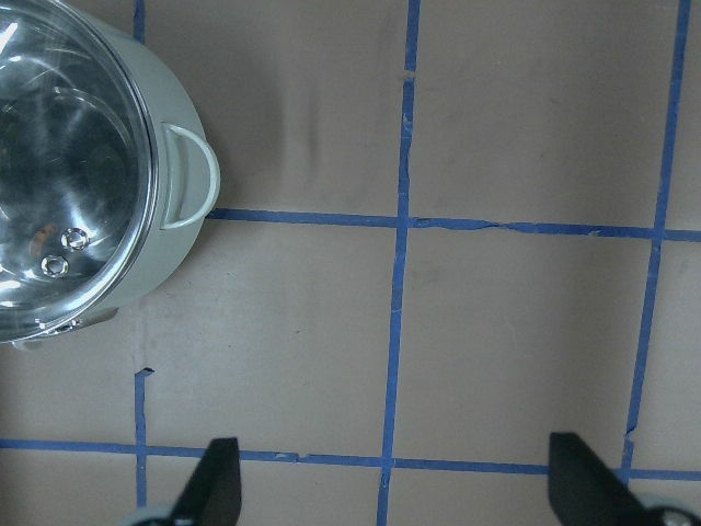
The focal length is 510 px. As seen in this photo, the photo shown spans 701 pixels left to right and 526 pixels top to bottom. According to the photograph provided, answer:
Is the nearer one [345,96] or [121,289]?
[121,289]

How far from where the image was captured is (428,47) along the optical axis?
1.470 ft

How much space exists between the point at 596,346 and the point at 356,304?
23.2 cm

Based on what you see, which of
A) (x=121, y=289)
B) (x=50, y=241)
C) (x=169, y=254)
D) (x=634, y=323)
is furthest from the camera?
(x=634, y=323)

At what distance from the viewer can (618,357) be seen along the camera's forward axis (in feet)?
1.59

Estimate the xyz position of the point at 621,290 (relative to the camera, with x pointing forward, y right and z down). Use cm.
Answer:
(47.6, 25.1, 2.6)

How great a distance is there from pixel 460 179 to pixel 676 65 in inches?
8.33

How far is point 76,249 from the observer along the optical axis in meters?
0.43

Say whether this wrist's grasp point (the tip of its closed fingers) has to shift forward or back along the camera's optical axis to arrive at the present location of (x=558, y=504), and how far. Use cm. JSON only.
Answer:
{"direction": "back", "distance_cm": 2.1}

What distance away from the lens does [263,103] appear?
18.01 inches

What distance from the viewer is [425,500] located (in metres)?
0.51

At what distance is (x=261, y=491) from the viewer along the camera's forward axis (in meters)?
0.51

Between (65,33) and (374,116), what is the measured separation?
9.58 inches

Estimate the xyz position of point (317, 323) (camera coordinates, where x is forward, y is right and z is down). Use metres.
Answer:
(0.486, -0.034, 0.058)

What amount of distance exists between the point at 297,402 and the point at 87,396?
8.17 inches

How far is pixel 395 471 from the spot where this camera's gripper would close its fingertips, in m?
0.38

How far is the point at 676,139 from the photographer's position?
45.5 cm

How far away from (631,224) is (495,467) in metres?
0.27

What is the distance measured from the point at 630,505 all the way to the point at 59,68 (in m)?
0.47

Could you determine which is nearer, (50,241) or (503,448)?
(50,241)

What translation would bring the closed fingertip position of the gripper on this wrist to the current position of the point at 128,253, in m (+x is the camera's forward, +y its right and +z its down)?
(0.185, -0.163, -0.064)

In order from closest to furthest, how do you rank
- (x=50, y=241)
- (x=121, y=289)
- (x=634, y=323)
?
1. (x=121, y=289)
2. (x=50, y=241)
3. (x=634, y=323)

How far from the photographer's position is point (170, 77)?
0.42m

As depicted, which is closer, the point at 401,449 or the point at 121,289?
the point at 121,289

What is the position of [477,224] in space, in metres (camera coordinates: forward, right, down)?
(0.470, 0.114, -0.036)

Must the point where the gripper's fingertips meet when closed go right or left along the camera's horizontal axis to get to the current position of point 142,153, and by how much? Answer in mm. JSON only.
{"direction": "left", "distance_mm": 153}

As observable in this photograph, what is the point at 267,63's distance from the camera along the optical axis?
0.45 meters
